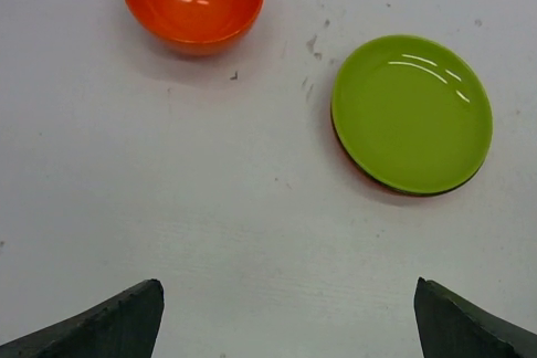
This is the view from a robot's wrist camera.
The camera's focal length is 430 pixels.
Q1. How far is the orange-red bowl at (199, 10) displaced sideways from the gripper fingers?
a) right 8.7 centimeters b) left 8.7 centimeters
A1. b

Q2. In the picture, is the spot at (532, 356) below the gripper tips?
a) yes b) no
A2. a

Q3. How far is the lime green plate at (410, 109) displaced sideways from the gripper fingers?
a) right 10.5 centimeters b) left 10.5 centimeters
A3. a

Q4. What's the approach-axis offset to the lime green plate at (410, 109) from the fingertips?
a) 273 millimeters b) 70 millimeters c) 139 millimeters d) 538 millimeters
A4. a

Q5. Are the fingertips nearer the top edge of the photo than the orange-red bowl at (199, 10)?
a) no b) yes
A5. a

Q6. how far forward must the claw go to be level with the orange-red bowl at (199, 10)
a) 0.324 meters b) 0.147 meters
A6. a

